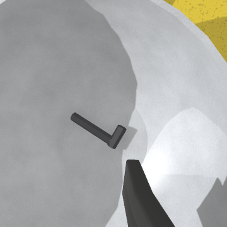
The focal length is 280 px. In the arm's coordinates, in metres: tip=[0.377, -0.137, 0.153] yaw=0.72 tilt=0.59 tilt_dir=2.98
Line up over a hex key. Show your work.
Hex key: pixel (99, 131)
Where the gripper would land: (108, 147)
Offset right in the picture ≈ -0.006 m
Offset up in the picture ≈ 0.013 m
Picture right, in the arm's axes = (cos(yaw), sin(yaw)) = (cos(0.72), sin(0.72)) = (0.752, 0.659)
Picture up, in the arm's axes = (-sin(yaw), cos(yaw)) = (-0.659, 0.752)
Move = offset right · picture right + offset up · picture up = -0.006 · (0.752, 0.659) + 0.013 · (-0.659, 0.752) = (-0.013, 0.006) m
New position = tip + move = (0.377, -0.137) + (-0.013, 0.006) = (0.364, -0.131) m
Distance to move = √((-0.013)² + 0.006²) = 0.014 m
Lined up before moving (within 0.02 m)? 0.014 < 0.02, so yes
